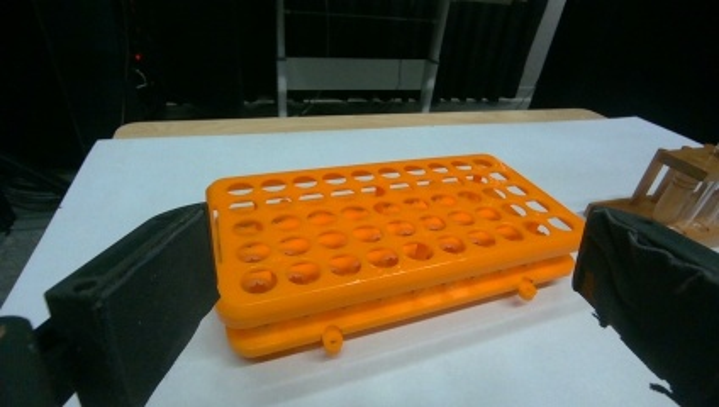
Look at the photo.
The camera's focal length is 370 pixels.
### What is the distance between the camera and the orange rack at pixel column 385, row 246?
Approximately 8.5 inches.

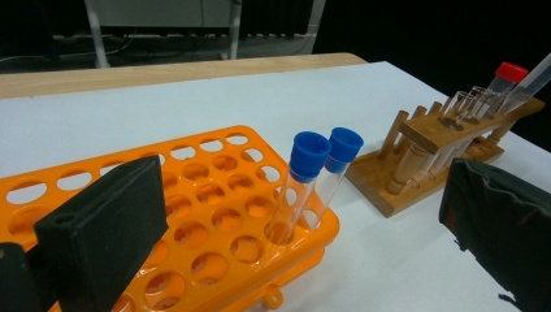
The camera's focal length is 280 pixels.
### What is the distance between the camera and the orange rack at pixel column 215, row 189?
Approximately 7.4 inches.

